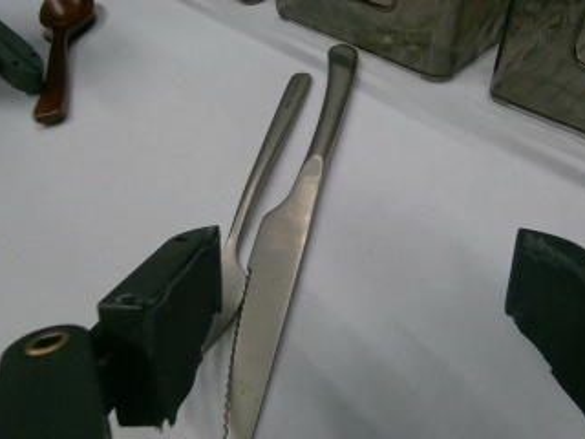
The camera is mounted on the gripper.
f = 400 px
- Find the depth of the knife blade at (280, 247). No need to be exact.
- 16 centimetres
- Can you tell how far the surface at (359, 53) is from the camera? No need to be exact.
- 25 centimetres
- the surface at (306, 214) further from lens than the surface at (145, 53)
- no
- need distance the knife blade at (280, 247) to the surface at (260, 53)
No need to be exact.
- 16 centimetres
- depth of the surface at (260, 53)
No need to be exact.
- 26 centimetres
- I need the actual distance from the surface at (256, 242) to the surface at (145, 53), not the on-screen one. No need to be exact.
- 20 centimetres
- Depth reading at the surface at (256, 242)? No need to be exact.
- 16 centimetres
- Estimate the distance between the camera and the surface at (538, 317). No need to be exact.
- 8 centimetres
